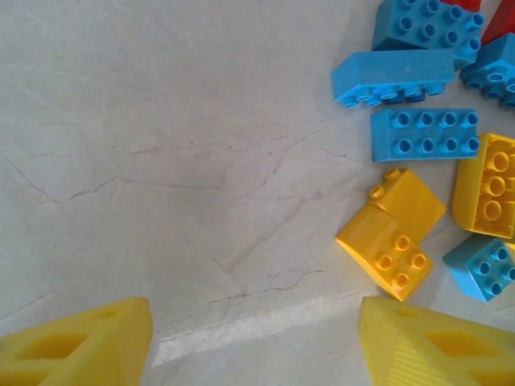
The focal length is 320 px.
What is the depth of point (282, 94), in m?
0.198
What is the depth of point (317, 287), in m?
0.202
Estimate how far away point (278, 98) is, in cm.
19.8
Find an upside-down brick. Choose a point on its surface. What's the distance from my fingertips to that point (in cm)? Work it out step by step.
Where the fingertips would meet: at (255, 313), depth ≈ 9.3 cm
Upside-down brick: at (487, 197), depth ≈ 20.2 cm
Ahead = object depth - fingertip depth = 20.2 - 9.3 = 10.9 cm
Right of the fingertips ≈ 15.1 cm
Down from the fingertips ≈ -3.3 cm
Total distance = √(ahead² + right² + down²) = √(10.9² + 15.1² + (-3.3)²) = 18.9 cm
